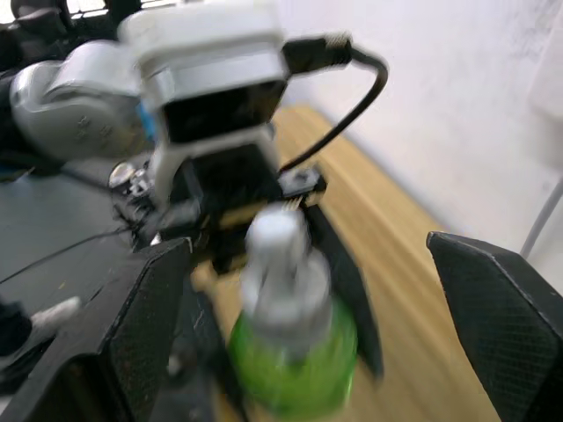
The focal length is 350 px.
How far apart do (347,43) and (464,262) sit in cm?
10.1

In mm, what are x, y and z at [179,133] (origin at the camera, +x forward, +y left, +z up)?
(125, 38, 28)

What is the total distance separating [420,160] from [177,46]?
17.25 inches

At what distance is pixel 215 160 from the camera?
0.465ft

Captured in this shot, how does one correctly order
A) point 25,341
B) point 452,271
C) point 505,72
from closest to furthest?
point 452,271 → point 505,72 → point 25,341

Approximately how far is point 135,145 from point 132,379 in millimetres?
192

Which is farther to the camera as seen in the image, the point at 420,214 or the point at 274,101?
the point at 420,214

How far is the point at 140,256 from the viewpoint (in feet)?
0.266

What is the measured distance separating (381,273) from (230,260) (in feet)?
0.757

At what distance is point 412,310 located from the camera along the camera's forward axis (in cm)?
31.3

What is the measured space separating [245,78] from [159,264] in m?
0.065

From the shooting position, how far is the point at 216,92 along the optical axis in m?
0.108

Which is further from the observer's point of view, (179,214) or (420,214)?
(420,214)

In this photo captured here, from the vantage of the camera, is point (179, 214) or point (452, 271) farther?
point (179, 214)

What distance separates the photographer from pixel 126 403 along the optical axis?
0.063 metres

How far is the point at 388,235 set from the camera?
0.385 metres

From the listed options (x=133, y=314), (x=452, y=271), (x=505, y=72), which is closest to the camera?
(x=133, y=314)

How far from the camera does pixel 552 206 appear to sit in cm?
31.0

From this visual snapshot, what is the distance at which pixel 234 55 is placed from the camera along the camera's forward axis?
109 mm

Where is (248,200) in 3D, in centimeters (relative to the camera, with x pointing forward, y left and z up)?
(13.9, 1.3, 0.4)

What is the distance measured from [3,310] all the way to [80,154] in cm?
92.4

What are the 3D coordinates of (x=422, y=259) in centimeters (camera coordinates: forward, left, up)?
(35.4, -14.7, -5.2)

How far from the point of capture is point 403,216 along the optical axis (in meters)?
0.403
